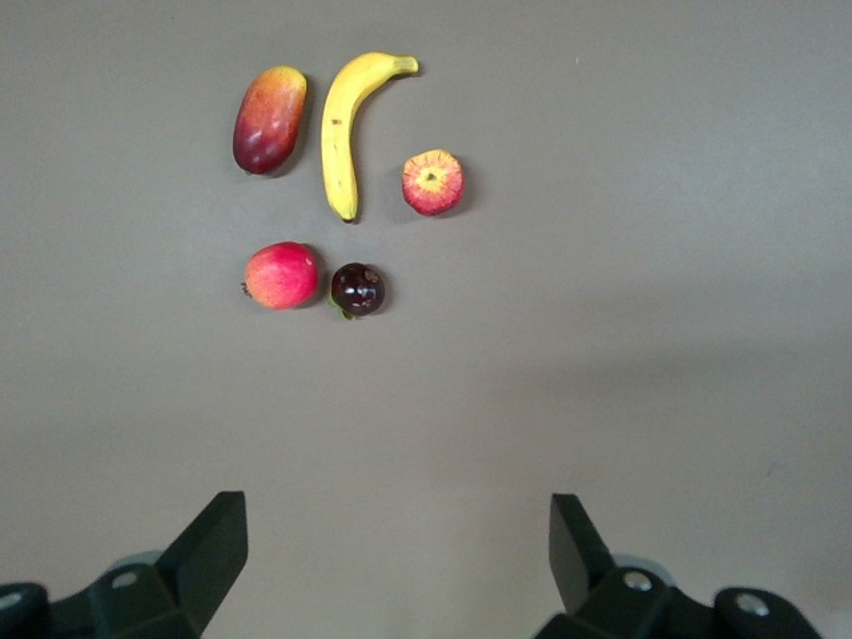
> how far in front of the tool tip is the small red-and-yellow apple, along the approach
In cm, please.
38.9 cm
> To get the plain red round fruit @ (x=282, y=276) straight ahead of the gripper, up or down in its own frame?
up
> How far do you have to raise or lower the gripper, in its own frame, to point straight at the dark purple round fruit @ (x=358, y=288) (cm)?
up: 6.7 cm
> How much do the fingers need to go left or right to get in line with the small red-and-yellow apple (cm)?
right: 1.3 cm
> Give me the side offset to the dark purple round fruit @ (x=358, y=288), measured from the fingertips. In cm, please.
left: 6.9 cm
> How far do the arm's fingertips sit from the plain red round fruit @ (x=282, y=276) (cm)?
43.8 cm
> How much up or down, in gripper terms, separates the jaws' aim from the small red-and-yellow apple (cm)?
up: 17.7 cm
